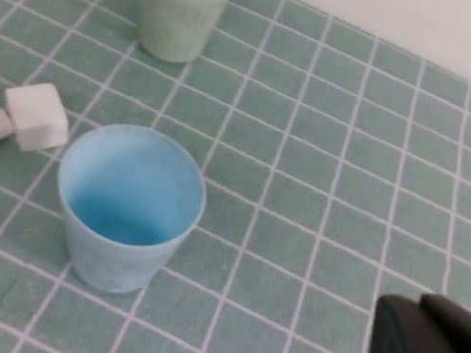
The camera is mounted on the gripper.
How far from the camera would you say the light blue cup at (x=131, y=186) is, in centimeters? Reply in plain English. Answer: Measured from the camera, the light blue cup at (x=131, y=186) is 35.6 cm away.
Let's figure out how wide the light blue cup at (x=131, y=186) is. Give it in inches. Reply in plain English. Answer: The width of the light blue cup at (x=131, y=186) is 3.0 in.
